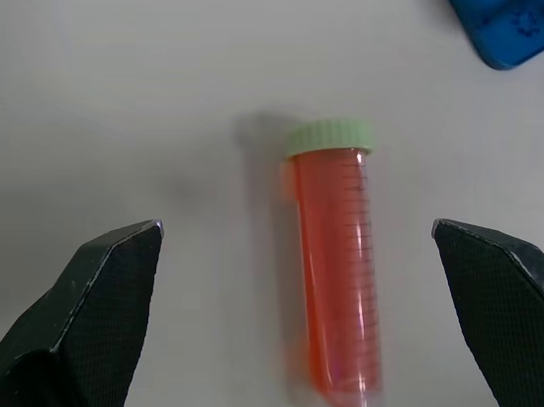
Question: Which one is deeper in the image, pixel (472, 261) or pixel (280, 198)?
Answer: pixel (280, 198)

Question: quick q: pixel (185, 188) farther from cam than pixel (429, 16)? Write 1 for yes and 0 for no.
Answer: 0

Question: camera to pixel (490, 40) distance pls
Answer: around 0.211 m

